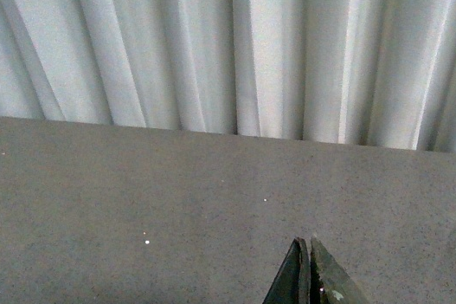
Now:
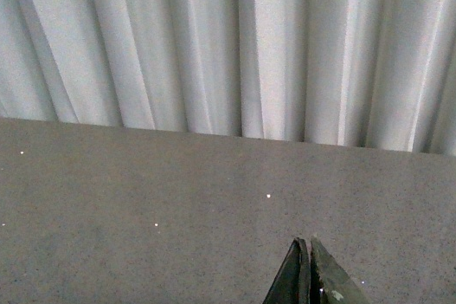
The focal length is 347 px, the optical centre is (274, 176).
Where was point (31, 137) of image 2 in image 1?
[17, 137]
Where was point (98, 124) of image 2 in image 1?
[86, 122]
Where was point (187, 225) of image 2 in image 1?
[178, 233]
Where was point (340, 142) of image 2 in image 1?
[341, 140]
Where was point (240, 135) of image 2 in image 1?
[235, 133]
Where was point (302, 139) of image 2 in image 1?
[301, 138]
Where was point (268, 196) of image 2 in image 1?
[265, 200]
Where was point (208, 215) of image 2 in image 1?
[200, 222]
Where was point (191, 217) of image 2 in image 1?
[183, 225]
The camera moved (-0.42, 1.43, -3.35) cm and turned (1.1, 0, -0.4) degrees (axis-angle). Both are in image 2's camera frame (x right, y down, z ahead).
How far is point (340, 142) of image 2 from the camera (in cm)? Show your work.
In image 1: (341, 140)
Lens distortion: small
With the camera's turn undone = (341, 140) rotated by (-1.1, 0, 0.4) degrees = (341, 147)
Shift in y = 147 - 142 = 5 px, too small to triangulate
Depth by eye ~ 72.2 cm
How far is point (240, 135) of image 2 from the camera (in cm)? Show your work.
In image 1: (235, 133)
Lens distortion: small
With the camera's turn undone = (235, 133) rotated by (-1.1, 0, 0.4) degrees = (235, 139)
Shift in x = 235 - 240 = -5 px, too small to triangulate
Depth by eye ~ 76.3 cm
